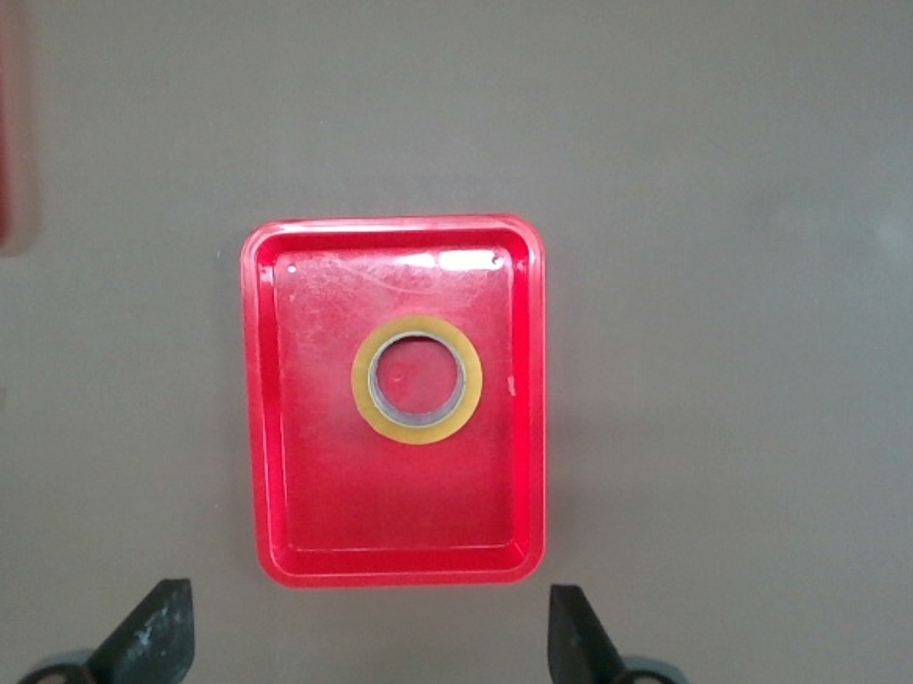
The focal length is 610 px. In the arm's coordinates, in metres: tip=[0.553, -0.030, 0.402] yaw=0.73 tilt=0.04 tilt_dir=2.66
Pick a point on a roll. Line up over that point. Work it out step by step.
Roll: at (418, 382)
Going straight down, the gripper lands at: (406, 407)
Gap right in the picture ≈ 0.012 m
Gap up in the picture ≈ 0.023 m
Picture right, in the arm's axes = (cos(yaw), sin(yaw)) = (cos(0.73), sin(0.73)) = (0.745, 0.667)
Picture up, in the arm's axes = (-sin(yaw), cos(yaw)) = (-0.667, 0.745)
Move = gap right * picture right + gap up * picture up = 0.012 * (0.745, 0.667) + 0.023 * (-0.667, 0.745) = (-0.006, 0.025) m
New position = tip + move = (0.553, -0.030) + (-0.006, 0.025) = (0.547, -0.005) m
Length of the move = sqrt((-0.006)^2 + 0.025^2) = 0.026 m
Lined up to begin with (within 0.02 m)? 0.026 >= 0.02, so no
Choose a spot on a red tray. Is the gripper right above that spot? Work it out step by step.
Red tray: at (273, 532)
Going straight down, the gripper lands at: (406, 407)
Gap right in the picture ≈ -0.126 m
Gap up in the picture ≈ -0.114 m
Picture right, in the arm's axes = (cos(yaw), sin(yaw)) = (cos(0.73), sin(0.73)) = (0.745, 0.667)
Picture up, in the arm's axes = (-sin(yaw), cos(yaw)) = (-0.667, 0.745)
Move = gap right * picture right + gap up * picture up = -0.126 * (0.745, 0.667) + (-0.114) * (-0.667, 0.745) = (-0.018, -0.169) m
New position = tip + move = (0.553, -0.030) + (-0.018, -0.169) = (0.535, -0.199) m
Length of the move = sqrt((-0.018)^2 + (-0.169)^2) = 0.170 m
Lined up (within 0.02 m)? 0.170 >= 0.02, so no
